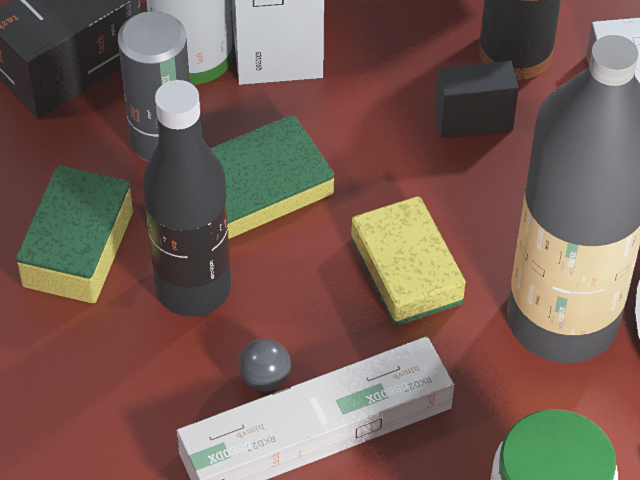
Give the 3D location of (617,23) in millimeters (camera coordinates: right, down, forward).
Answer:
(249, -181, 1626)

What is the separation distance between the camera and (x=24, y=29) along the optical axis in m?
1.579

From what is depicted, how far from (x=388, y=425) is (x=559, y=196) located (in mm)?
231

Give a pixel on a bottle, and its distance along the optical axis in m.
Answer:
[186, 208], 1.393 m

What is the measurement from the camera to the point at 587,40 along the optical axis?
5.492 ft

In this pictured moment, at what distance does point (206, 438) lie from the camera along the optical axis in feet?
4.602

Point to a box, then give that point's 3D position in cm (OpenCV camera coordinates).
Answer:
(319,416), at (0.0, 12.9, 141.4)

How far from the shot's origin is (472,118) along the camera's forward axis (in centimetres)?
159.5

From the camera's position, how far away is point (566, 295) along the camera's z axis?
4.628 feet

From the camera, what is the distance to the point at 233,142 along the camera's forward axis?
61.91 inches

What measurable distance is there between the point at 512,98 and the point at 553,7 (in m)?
0.083

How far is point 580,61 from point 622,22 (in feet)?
0.178

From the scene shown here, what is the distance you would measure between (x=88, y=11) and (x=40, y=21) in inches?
1.57

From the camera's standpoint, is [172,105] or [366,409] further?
[366,409]

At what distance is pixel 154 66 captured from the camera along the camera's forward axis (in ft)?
4.887

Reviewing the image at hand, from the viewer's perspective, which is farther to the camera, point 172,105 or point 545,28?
point 545,28

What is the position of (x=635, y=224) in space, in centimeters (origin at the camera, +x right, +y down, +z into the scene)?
(22.1, -1.1, 135.7)

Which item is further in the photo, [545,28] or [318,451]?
[545,28]

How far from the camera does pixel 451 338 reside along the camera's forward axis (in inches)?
58.93
